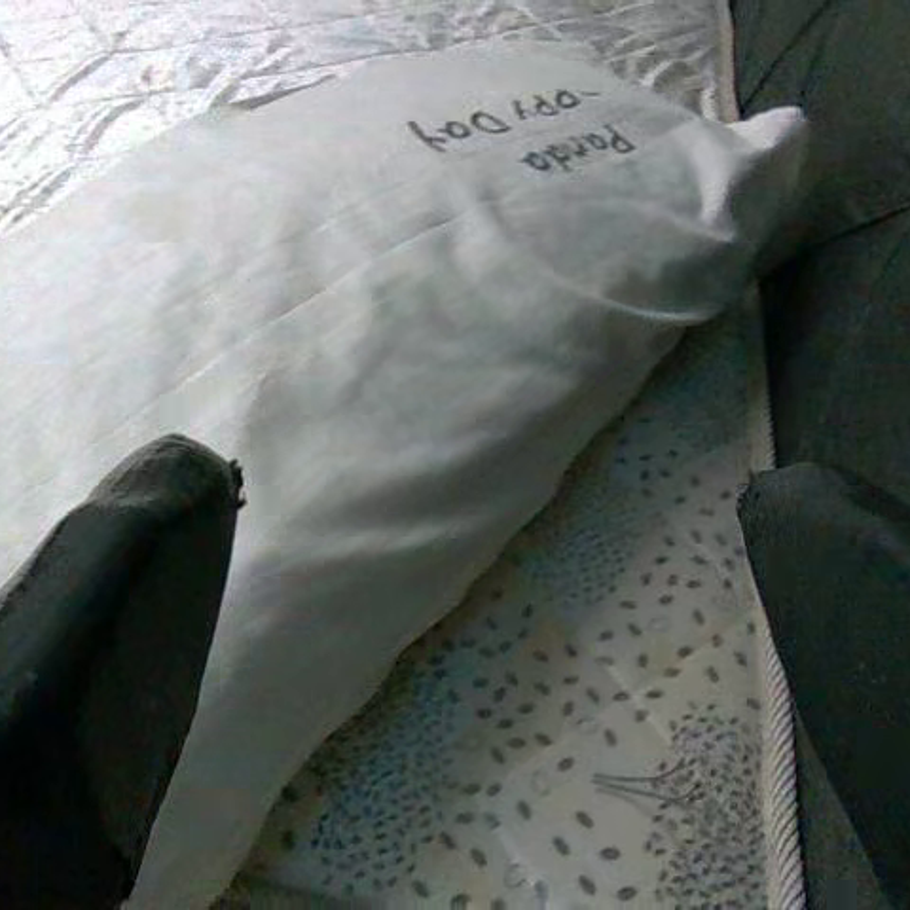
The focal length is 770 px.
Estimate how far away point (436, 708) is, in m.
0.390
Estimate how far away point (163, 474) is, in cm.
8.3
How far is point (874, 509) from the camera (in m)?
0.080
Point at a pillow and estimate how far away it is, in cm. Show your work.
Location: (391, 285)
Edge pixels: (56, 209), (474, 575)
Apparent size = sqrt((474 - 56)^2 + (575 - 209)^2) = 556 px
Physical size ≈ 27.0 cm
Distance from the camera = focal length * physical size / apparent size = 770 * 27.0 / 556 = 37.4 cm
